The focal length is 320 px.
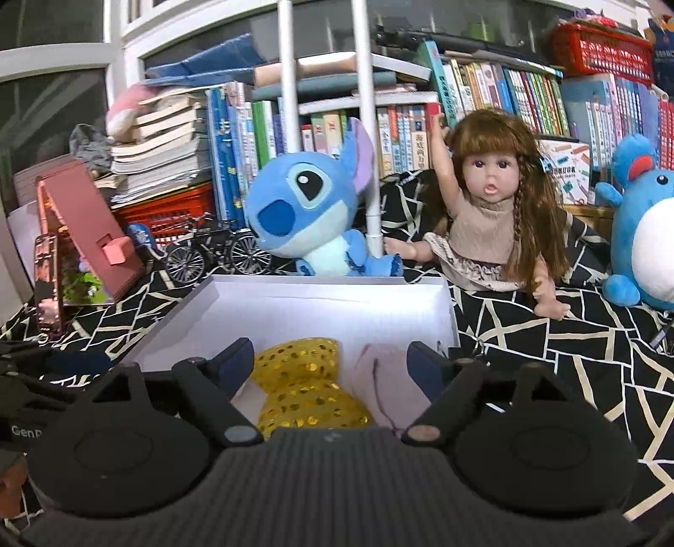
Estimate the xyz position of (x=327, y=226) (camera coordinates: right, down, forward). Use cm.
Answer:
(-0.6, -4.9, 35.3)

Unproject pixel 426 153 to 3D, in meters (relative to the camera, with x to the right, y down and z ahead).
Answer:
(0.139, -0.173, 0.432)

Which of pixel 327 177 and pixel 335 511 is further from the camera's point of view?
pixel 327 177

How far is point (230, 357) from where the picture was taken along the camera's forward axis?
0.406 ft

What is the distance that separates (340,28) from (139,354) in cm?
75.0

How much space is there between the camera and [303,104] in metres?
0.417

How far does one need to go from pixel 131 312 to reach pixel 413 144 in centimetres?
49.2

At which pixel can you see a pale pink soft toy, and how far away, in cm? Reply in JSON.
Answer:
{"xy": [386, 379], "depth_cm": 20.7}

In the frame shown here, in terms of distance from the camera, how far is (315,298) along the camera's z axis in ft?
1.236

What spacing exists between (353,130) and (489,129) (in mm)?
170

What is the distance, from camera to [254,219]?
1.165 feet

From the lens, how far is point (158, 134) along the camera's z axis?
44.0cm

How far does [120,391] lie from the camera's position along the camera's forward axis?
0.075 m

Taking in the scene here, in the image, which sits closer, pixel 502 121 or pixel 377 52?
pixel 502 121

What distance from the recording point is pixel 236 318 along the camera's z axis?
364mm

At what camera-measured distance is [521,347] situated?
26.5 cm

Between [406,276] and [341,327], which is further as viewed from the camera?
[406,276]

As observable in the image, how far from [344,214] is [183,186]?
260 millimetres
